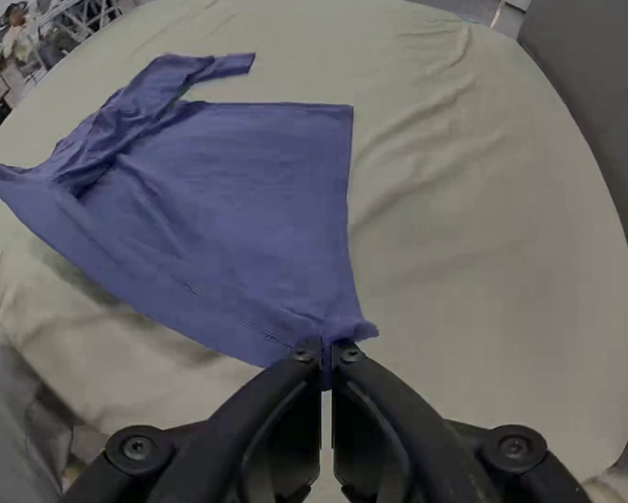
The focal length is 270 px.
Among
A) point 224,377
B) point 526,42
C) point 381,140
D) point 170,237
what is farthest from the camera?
point 526,42

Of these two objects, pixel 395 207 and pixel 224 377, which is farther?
pixel 395 207

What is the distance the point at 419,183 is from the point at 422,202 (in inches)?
1.20

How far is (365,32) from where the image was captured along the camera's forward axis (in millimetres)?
511

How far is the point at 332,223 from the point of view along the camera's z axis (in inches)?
11.61

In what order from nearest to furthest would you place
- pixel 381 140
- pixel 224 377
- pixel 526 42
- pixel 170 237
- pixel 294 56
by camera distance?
pixel 224 377 → pixel 170 237 → pixel 381 140 → pixel 294 56 → pixel 526 42

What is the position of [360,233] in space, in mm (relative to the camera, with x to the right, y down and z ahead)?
(52, -20, 292)

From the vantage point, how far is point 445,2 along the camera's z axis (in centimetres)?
226.6

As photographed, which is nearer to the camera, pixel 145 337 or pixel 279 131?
pixel 145 337

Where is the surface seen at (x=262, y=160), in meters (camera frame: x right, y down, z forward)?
(-0.069, -0.119, 0.331)

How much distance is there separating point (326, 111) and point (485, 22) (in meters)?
3.927

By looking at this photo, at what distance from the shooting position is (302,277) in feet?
0.877

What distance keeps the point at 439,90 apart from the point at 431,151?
18.8 centimetres

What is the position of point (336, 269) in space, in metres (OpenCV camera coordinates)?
(0.023, 0.018, 0.274)

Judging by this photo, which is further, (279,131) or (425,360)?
(279,131)

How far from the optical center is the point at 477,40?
0.563 m

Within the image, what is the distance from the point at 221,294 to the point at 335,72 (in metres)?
0.437

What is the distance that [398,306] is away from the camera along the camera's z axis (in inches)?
10.29

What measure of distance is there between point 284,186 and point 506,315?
311 mm

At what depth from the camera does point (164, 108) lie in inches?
14.67

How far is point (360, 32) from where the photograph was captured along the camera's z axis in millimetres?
507

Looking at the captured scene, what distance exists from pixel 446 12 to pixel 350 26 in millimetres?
612

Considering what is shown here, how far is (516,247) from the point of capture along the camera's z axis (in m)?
0.284
